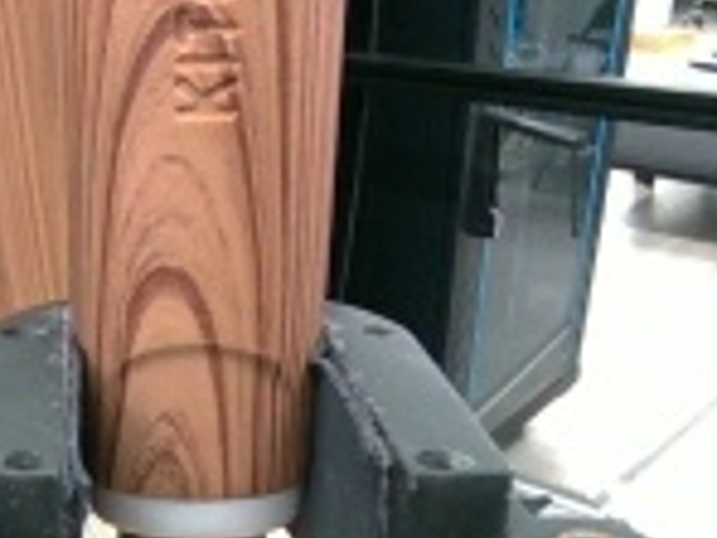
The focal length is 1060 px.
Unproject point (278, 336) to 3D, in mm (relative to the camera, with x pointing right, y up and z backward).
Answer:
(-7, -6, -95)

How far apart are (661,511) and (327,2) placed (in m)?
1.984

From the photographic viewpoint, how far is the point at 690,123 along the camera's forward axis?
1.155 metres

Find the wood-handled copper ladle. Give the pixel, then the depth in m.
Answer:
(147,123), 0.090 m

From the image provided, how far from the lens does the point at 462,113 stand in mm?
1543

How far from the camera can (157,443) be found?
9.4cm

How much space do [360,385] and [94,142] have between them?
3.1cm

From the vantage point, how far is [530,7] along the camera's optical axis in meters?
1.722

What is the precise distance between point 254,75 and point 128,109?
0.011 m

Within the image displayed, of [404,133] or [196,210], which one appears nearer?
[196,210]

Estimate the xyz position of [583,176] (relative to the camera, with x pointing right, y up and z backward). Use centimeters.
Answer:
(39.8, 16.4, -210.1)

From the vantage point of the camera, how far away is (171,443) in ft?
0.308

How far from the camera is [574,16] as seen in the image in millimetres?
1896

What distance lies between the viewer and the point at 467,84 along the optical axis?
1280 mm

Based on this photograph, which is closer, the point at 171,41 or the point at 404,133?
the point at 171,41

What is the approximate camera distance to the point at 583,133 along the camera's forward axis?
1.635 m

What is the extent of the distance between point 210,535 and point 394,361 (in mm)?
23
